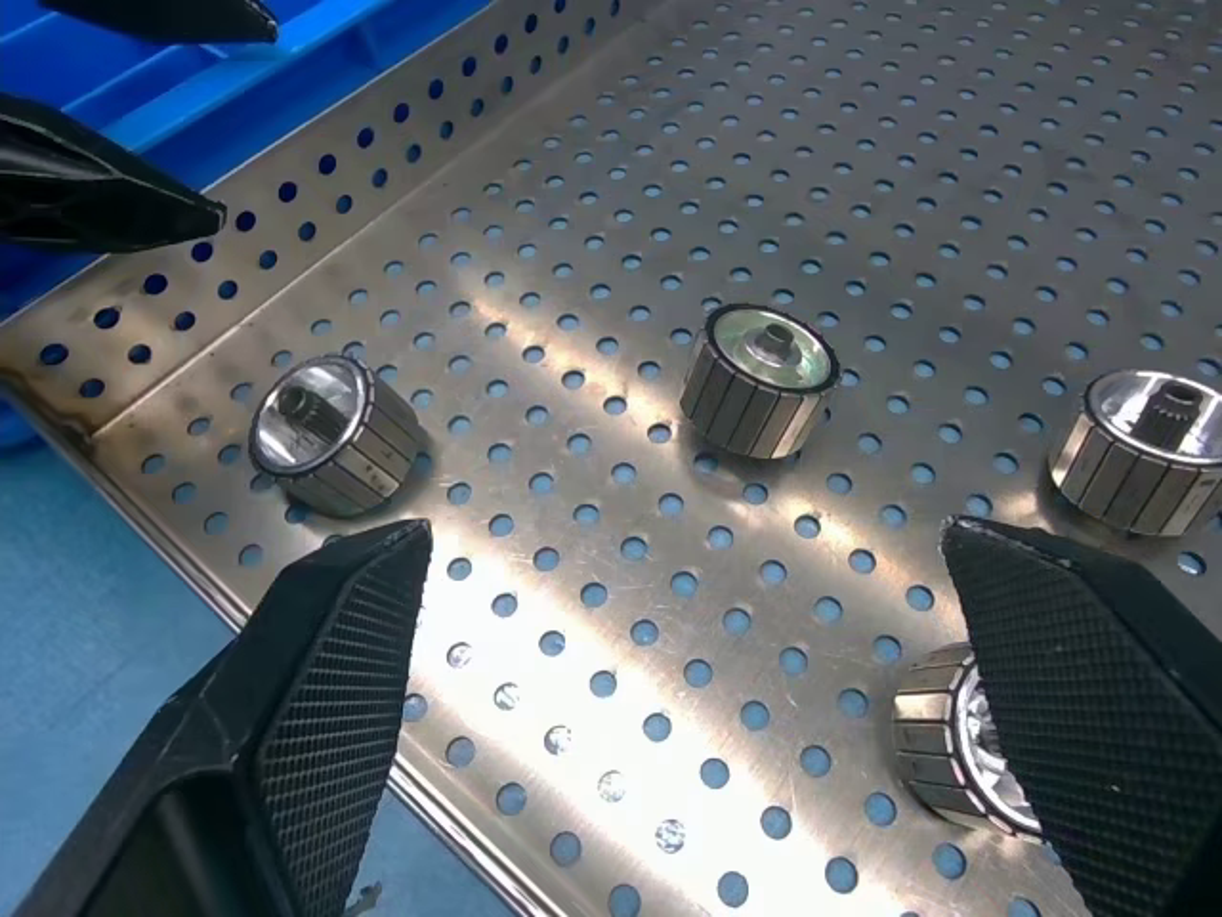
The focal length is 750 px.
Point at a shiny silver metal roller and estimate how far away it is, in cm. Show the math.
Position in the image: (337, 438)
Endpoints: (274, 386), (397, 488)
Span in pixels = √((397 − 274)² + (488 − 386)²) = 160 px
Physical span ≈ 4.3 cm
Distance from the camera = focal length × physical span ÷ span in pixels = 750 × 4.3 ÷ 160 = 20.2 cm
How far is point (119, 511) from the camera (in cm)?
16.6
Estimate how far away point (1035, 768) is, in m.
0.08
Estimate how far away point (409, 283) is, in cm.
25.8
